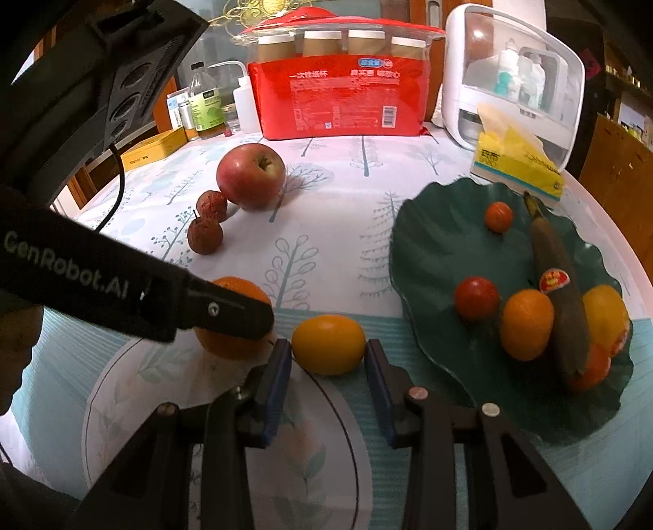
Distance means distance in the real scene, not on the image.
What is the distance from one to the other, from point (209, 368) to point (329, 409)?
7.4 centimetres

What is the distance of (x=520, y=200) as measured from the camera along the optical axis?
19.1cm

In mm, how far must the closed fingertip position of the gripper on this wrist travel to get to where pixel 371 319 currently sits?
34

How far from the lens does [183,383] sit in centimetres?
12.4

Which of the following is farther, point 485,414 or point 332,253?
point 332,253

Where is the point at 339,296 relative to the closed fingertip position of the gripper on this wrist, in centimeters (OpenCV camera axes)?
(0.7, -2.7, 3.1)

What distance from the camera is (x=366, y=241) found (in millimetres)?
192

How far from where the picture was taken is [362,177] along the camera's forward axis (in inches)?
10.30

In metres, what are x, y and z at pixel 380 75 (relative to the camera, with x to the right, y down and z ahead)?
(0.079, -0.302, 0.267)

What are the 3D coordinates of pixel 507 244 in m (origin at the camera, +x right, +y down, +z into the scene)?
(0.157, -0.031, 0.174)

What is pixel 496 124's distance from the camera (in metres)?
0.225

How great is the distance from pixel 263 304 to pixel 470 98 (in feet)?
1.313

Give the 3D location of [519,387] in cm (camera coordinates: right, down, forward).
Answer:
(10.5, 5.9, 9.7)

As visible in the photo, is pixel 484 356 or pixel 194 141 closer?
pixel 484 356

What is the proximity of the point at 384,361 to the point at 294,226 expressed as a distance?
0.147 m

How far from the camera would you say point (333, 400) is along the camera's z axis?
0.118m

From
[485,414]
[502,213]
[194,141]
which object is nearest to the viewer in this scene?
[485,414]

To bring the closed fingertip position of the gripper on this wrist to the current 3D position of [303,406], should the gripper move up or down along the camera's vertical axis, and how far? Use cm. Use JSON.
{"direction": "down", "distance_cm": 2.8}

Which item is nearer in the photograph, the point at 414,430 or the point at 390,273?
the point at 414,430

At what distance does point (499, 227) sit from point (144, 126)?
1838mm

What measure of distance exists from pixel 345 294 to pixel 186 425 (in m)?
0.121

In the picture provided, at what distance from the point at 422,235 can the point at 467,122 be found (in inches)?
11.82

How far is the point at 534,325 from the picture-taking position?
0.093m

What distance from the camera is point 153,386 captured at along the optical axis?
0.397 ft

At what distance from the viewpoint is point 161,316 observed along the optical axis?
4.7cm

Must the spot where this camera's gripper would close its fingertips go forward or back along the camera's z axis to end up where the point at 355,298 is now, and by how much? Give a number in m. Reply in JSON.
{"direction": "forward", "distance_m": 0.029}

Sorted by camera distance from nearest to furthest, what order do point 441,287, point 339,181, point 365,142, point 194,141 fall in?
point 441,287 < point 339,181 < point 365,142 < point 194,141
